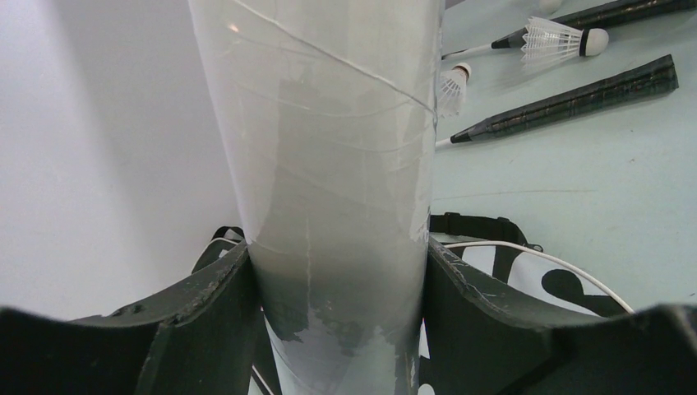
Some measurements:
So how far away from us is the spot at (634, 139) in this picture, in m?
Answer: 0.303 metres
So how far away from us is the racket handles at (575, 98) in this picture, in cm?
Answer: 34.5 centimetres
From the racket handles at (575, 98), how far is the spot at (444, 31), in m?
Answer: 0.342 metres
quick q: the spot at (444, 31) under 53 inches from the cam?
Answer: yep
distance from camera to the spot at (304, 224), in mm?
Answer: 89 millimetres
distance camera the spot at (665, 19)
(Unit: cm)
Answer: 34.8 centimetres
